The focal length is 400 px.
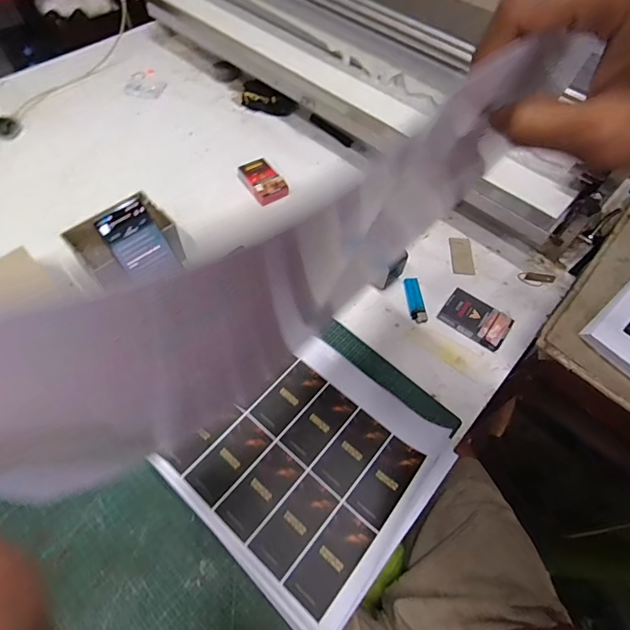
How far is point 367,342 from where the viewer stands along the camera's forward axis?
0.62 meters

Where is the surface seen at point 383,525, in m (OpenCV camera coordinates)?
(0.074, 0.225, 0.436)

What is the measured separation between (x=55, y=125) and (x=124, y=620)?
3.032 feet

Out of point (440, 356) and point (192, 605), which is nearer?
point (192, 605)

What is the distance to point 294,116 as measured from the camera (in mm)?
931

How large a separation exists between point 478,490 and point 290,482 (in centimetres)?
33.3

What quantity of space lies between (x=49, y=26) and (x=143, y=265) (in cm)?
163.2

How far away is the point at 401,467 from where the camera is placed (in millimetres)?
470

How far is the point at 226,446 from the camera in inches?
18.74

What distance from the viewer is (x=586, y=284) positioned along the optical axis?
59.0 centimetres

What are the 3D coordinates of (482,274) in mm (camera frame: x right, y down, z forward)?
(294, -72, 711)

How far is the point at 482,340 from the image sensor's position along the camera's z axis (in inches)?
24.50

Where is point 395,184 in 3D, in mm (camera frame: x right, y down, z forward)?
(142, -230, 712)

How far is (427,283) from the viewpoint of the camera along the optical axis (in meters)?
0.69

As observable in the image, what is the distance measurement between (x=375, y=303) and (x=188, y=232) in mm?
362

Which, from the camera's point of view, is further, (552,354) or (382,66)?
(382,66)

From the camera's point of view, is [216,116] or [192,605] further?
[216,116]

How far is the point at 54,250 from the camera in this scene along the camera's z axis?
71.7 cm

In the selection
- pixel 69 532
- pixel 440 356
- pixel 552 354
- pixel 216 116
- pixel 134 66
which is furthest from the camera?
pixel 134 66

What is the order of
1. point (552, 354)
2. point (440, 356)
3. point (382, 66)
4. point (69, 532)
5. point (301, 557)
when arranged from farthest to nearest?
point (382, 66)
point (440, 356)
point (552, 354)
point (69, 532)
point (301, 557)

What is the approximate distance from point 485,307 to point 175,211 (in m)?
0.58

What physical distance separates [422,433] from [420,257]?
1.111ft

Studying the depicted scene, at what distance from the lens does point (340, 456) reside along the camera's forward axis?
475mm
